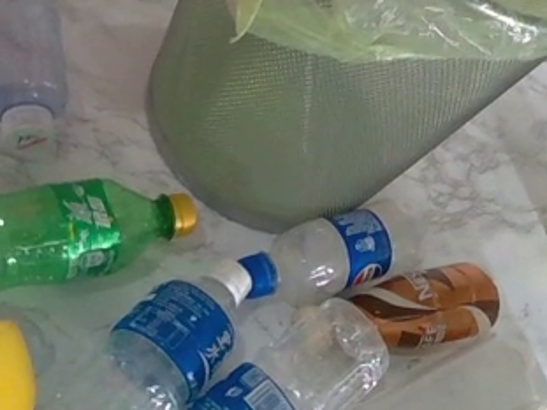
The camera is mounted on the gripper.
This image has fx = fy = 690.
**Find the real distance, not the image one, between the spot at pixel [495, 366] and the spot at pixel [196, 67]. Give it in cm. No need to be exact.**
~31 cm

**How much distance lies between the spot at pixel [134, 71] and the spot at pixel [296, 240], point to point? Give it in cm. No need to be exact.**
~20 cm

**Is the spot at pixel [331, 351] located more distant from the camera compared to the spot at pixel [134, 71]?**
Nope

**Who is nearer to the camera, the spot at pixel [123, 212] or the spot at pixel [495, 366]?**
The spot at pixel [123, 212]

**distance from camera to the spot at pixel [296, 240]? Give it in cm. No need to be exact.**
~51 cm

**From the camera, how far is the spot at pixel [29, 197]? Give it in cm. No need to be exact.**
~42 cm

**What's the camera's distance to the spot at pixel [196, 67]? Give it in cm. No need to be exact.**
~46 cm

